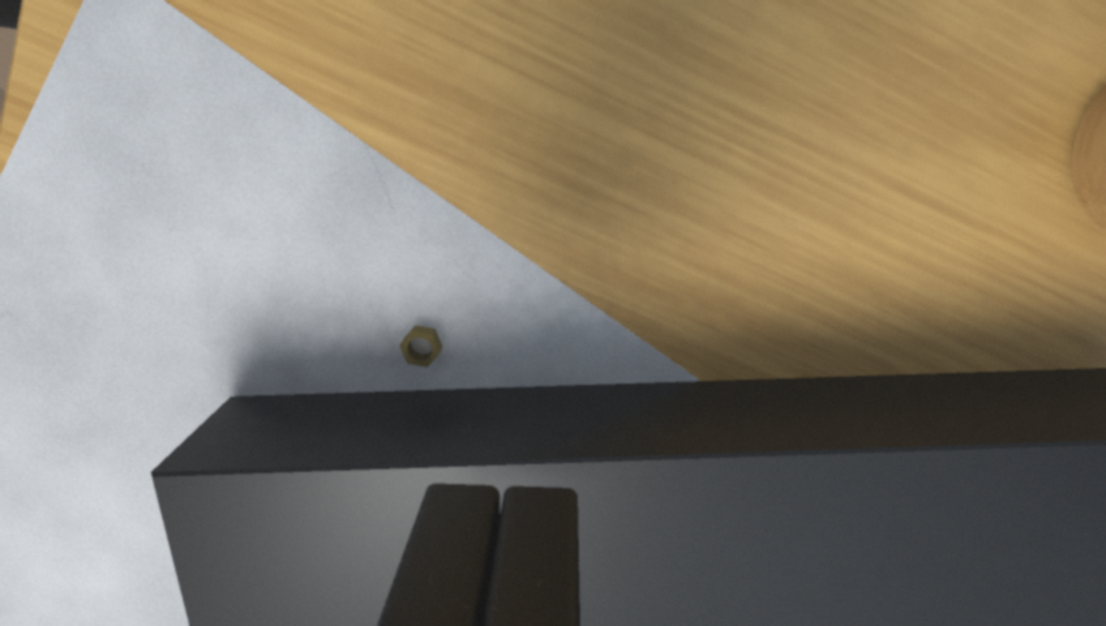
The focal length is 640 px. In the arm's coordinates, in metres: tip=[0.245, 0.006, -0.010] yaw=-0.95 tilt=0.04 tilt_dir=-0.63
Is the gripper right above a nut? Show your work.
Nut: pixel (416, 356)
Going straight down, the gripper lands at: (509, 460)
Offset right in the image ≈ -0.027 m
Offset up in the image ≈ 0.010 m
Image right, in the arm's axes = (cos(yaw), sin(yaw)) = (cos(-0.95), sin(-0.95)) = (0.582, -0.813)
Image up, in the arm's axes = (-sin(yaw), cos(yaw)) = (0.813, 0.582)
Move = offset right × image right + offset up × image up = -0.027 × (0.582, -0.813) + 0.010 × (0.813, 0.582) = (-0.008, 0.028) m
Target = tip + move = (0.245, 0.006) + (-0.008, 0.028) = (0.237, 0.034) m
Length of the move = √((-0.008)² + 0.028²) = 0.029 m
Lined up (within 0.02 m)? 0.029 ≥ 0.02, so no
